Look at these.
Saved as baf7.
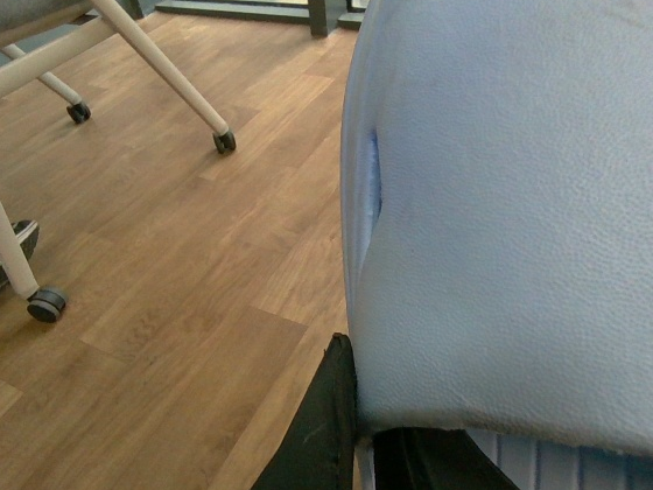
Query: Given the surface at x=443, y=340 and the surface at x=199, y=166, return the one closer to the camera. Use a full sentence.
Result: Comparing how far the surface at x=443, y=340 and the surface at x=199, y=166 are from the camera, the nearer is the surface at x=443, y=340.
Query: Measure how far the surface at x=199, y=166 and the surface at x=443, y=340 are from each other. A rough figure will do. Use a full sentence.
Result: The direct distance between the surface at x=199, y=166 and the surface at x=443, y=340 works out to 1.03 m.
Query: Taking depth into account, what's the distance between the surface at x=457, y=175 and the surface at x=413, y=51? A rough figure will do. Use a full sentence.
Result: From the surface at x=457, y=175 to the surface at x=413, y=51 it is 0.03 m.
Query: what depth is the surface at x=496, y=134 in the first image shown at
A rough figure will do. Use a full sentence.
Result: The surface at x=496, y=134 in the first image shown has a depth from the camera of 0.07 m.
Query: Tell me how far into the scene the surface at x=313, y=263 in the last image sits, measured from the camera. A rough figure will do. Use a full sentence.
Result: The distance from the camera to the surface at x=313, y=263 in the last image is 0.78 m.
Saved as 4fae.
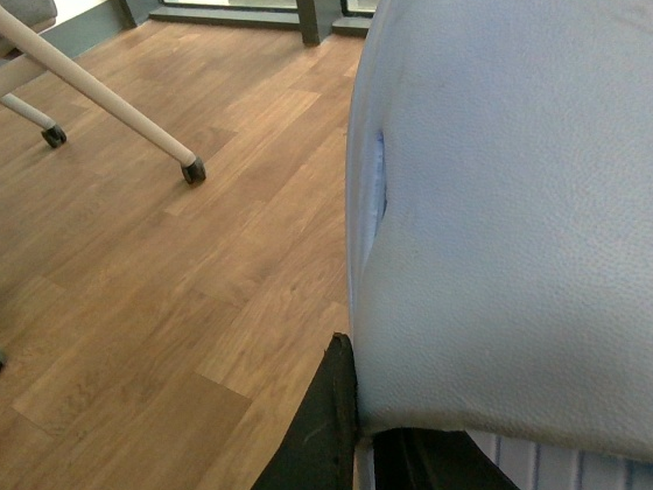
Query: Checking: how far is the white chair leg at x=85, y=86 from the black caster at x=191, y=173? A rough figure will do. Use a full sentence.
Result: The white chair leg at x=85, y=86 and the black caster at x=191, y=173 sit about 0.29 m from each other.
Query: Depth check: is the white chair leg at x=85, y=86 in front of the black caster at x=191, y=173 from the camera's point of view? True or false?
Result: true
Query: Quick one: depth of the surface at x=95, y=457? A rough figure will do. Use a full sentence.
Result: The camera's distance to the surface at x=95, y=457 comes out to 0.60 m.
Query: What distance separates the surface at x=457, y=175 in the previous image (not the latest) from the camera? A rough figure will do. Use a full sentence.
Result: Measured from the camera, the surface at x=457, y=175 in the previous image (not the latest) is 0.07 m away.
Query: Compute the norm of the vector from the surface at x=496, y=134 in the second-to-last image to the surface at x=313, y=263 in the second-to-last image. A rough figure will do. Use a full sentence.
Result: In the real scene, the surface at x=496, y=134 in the second-to-last image and the surface at x=313, y=263 in the second-to-last image are separated by 0.72 m, point to point.
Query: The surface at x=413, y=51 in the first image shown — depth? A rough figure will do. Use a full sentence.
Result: From where the picture was taken, the surface at x=413, y=51 in the first image shown is about 0.09 m away.
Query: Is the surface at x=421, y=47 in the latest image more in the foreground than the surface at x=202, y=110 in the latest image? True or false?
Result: true
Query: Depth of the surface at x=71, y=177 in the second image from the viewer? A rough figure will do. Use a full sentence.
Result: The camera is separated from the surface at x=71, y=177 in the second image by 1.09 m.
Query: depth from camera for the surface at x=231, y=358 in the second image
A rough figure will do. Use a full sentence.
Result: The depth of the surface at x=231, y=358 in the second image is 0.67 m.
